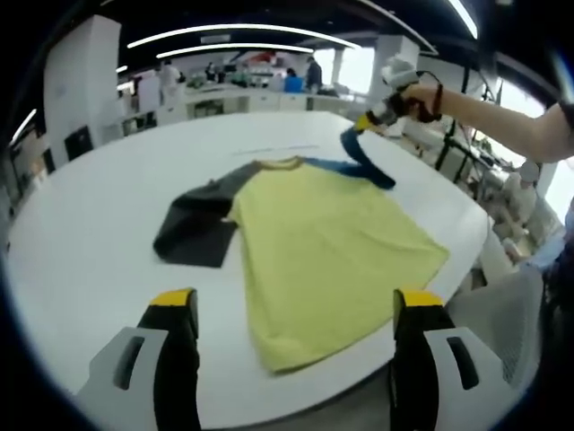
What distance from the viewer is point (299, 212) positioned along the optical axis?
334mm

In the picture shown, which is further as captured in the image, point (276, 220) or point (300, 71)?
point (300, 71)

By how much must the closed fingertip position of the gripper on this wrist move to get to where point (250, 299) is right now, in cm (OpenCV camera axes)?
(-5.0, 5.3, 8.2)

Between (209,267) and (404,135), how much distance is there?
16.672 ft

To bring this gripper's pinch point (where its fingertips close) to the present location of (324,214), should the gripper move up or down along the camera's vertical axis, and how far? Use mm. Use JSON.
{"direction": "up", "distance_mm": 48}

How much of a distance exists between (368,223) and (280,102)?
2.33 metres

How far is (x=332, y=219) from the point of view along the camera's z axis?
0.33m

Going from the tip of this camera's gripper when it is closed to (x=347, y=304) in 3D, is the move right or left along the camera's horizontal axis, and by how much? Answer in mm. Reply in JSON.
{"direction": "right", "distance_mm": 68}

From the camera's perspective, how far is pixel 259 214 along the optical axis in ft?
1.06

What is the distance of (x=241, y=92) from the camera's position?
6.635 ft

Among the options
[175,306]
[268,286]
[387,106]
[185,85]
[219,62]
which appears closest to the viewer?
[175,306]

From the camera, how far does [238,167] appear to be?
44.7cm

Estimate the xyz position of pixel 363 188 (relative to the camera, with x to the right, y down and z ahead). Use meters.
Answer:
(0.160, -0.057, 0.419)

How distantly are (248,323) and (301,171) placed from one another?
34.9cm

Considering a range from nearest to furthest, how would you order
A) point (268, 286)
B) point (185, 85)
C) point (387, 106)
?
point (268, 286) < point (387, 106) < point (185, 85)

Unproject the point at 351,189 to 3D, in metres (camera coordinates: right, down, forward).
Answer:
(0.125, -0.050, 0.407)

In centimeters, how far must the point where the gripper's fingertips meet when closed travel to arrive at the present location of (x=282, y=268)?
12.3

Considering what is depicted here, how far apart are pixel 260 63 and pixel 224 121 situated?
570.2cm

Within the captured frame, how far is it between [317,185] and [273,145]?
25.1cm

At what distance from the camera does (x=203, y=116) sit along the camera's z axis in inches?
148.56

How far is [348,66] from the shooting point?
433.1cm

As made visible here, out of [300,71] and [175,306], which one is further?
[300,71]

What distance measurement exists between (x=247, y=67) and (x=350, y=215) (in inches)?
247.87

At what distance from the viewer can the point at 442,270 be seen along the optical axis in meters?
0.25

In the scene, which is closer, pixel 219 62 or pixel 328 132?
pixel 328 132

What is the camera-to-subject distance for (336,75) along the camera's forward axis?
480.5 cm

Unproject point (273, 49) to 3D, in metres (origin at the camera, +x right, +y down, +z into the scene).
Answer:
(-0.689, -5.219, 4.429)
